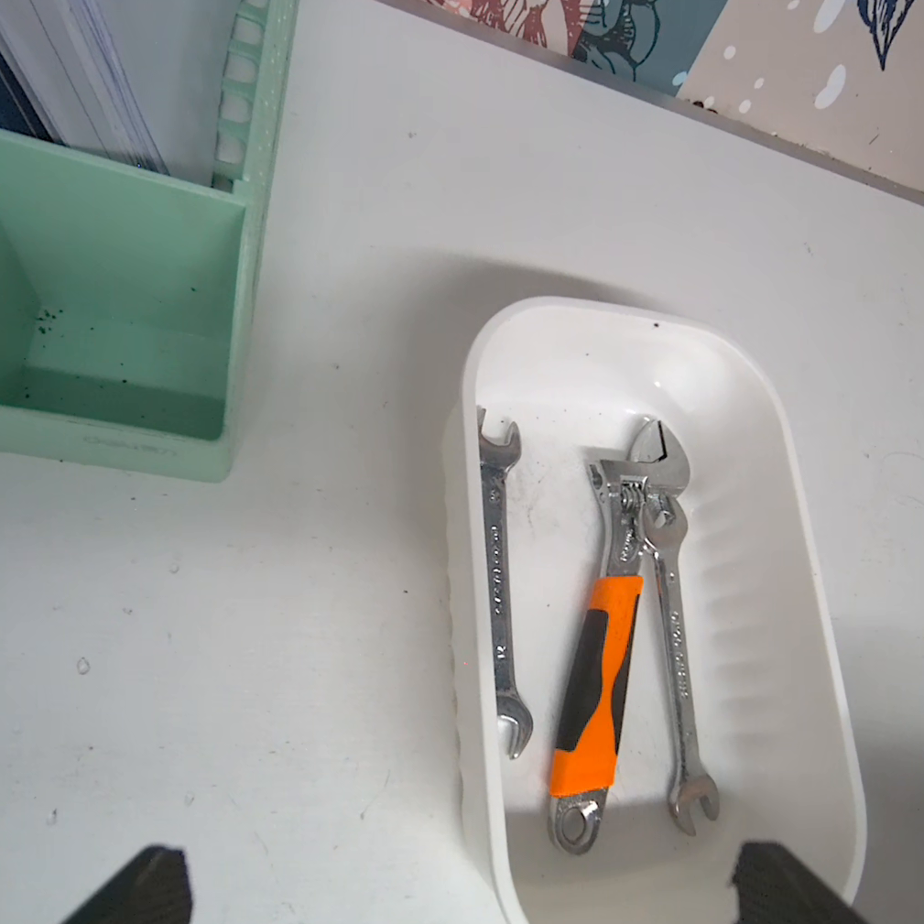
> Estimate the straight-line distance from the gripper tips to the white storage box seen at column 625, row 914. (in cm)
19.1 centimeters
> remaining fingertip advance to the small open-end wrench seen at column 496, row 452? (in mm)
228 millimeters
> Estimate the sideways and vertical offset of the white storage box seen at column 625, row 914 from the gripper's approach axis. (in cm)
right by 6.4 centimeters, down by 15.5 centimeters
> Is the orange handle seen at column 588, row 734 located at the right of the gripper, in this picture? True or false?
true
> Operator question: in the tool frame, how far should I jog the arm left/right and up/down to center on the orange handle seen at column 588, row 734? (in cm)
right by 5.5 centimeters, down by 11.8 centimeters
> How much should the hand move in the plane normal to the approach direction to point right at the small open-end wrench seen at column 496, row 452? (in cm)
right by 1.6 centimeters, down by 2.4 centimeters
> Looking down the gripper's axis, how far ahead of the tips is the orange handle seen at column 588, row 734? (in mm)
144 millimeters
